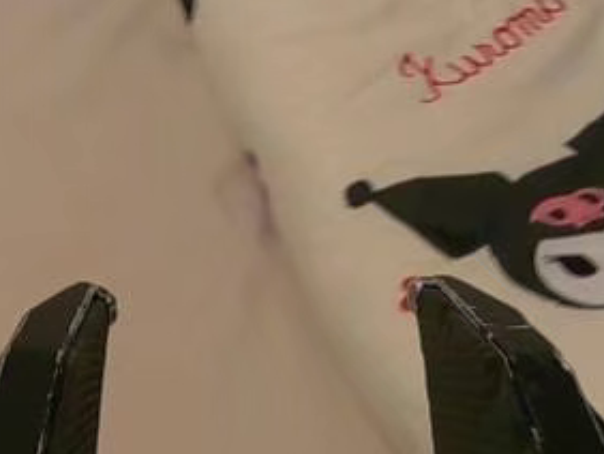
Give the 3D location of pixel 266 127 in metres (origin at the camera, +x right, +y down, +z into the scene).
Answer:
(-0.026, -0.070, 0.632)

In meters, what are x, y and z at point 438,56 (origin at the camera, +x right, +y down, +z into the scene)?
(0.096, -0.121, 0.647)

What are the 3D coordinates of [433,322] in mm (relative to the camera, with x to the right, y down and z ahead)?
(16, 12, 111)

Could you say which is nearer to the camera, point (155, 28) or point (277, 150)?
point (277, 150)

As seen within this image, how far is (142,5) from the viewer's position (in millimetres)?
808

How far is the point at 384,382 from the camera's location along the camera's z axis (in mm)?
502

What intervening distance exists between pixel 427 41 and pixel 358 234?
0.185m

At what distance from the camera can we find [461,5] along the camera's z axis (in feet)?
2.254

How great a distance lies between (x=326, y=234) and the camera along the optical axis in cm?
56.2

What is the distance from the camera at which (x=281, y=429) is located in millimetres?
529

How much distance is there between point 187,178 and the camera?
0.665 metres

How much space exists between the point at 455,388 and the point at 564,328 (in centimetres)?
38.4

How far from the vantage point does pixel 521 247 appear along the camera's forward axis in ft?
1.674

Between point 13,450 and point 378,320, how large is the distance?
1.466 ft

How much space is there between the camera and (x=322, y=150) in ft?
1.955

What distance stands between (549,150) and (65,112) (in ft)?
1.245

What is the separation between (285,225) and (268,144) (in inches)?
2.53

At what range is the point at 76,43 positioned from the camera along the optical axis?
77.3cm

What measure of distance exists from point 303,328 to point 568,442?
1.627ft

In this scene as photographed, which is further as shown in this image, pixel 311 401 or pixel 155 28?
pixel 155 28
